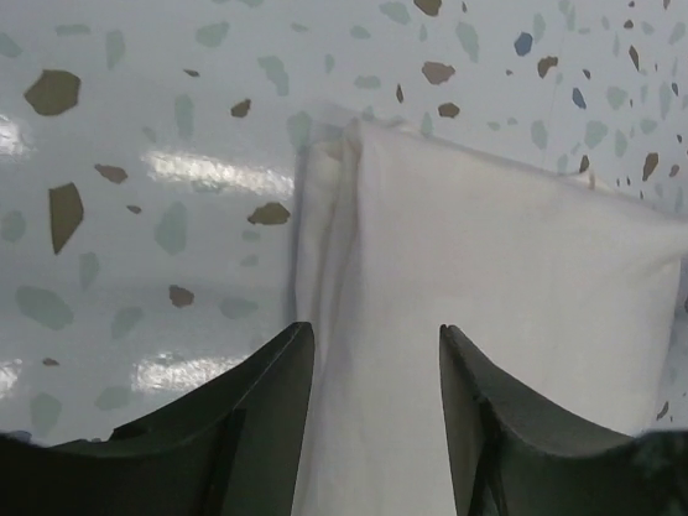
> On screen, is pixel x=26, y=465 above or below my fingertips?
below
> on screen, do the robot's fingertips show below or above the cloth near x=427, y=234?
below
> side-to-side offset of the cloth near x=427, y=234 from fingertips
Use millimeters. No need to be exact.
right: 23
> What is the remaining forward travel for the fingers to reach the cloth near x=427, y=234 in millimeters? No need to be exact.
104
